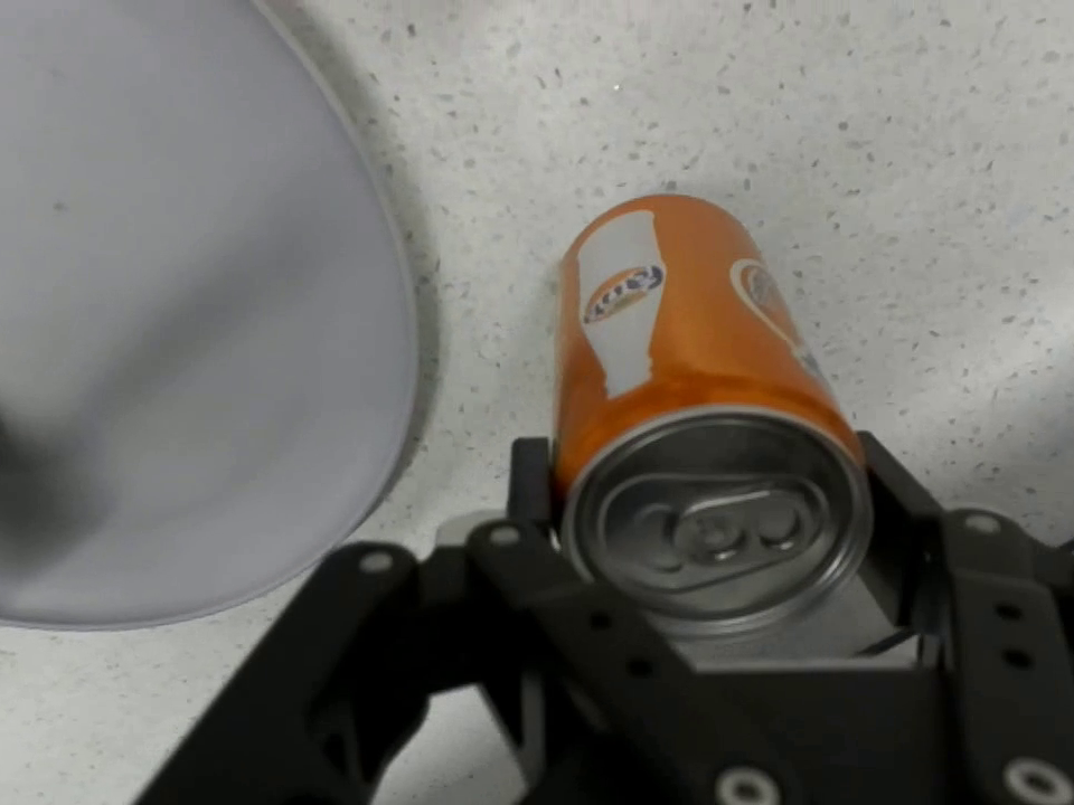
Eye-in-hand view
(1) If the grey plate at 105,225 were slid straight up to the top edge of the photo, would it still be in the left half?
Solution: Yes.
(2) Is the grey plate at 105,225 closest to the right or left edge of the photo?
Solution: Left.
